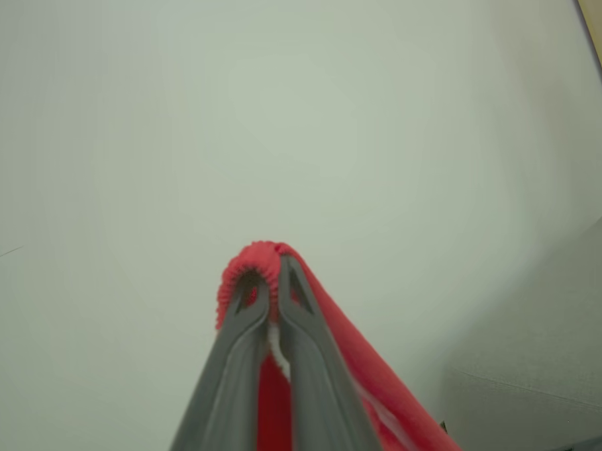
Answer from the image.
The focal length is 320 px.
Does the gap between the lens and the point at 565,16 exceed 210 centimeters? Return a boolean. False
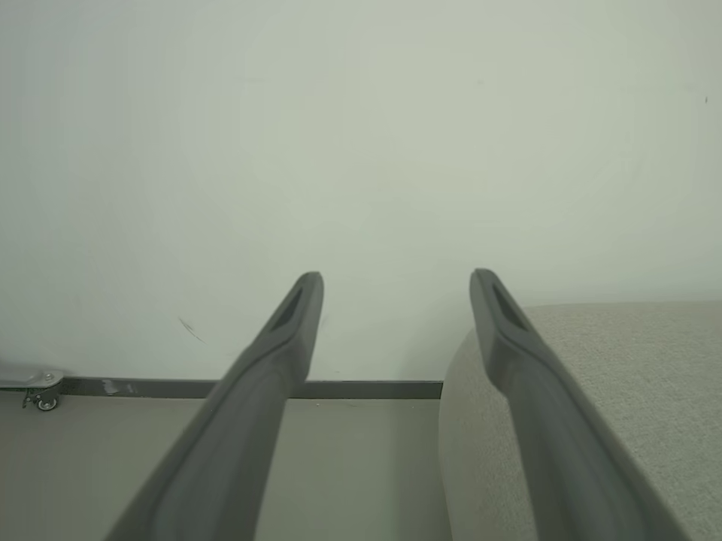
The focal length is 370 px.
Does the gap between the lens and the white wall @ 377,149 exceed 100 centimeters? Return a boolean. False
